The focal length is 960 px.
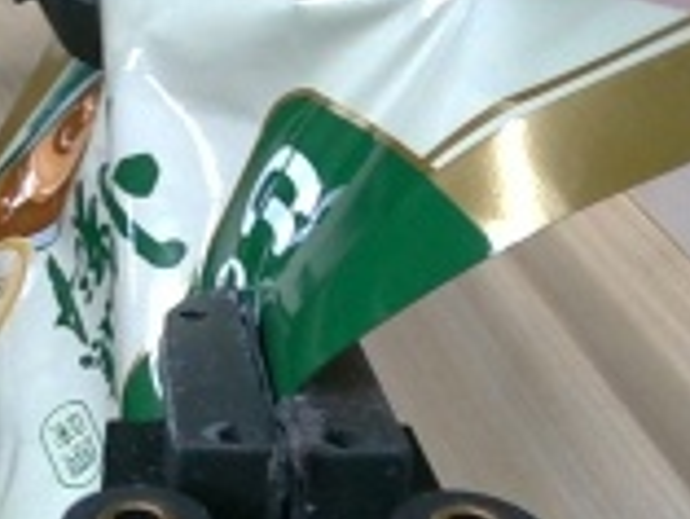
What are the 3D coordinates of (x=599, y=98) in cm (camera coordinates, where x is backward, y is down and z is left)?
(-8.4, -1.3, -2.0)

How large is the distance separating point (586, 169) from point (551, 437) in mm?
130

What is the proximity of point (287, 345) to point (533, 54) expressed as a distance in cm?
3.4

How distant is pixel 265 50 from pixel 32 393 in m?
0.076

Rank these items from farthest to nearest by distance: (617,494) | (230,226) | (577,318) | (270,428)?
(577,318) → (617,494) → (230,226) → (270,428)

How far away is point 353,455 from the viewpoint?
7.8 cm

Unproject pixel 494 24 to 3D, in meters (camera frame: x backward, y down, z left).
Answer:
(-0.094, -0.022, -0.013)

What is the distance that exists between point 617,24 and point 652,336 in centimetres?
13.8

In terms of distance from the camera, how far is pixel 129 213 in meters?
0.142

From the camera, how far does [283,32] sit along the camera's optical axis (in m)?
0.123

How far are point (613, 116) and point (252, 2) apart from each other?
0.062m

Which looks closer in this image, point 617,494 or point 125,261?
point 125,261

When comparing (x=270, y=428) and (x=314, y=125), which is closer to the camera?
(x=270, y=428)

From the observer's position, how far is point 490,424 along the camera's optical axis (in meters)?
0.209

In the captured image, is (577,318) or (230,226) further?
(577,318)

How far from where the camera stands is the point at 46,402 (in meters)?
0.158

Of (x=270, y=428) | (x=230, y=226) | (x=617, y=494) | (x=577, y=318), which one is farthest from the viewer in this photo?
(x=577, y=318)

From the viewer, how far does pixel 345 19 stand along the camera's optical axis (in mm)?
114

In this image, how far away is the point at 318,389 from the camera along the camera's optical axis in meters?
0.090

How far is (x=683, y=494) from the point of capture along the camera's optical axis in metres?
0.191

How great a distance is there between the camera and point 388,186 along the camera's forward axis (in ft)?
0.288

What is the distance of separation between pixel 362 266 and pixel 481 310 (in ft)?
0.473

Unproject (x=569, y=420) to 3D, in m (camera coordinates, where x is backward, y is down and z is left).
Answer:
(-0.206, 0.033, -0.044)
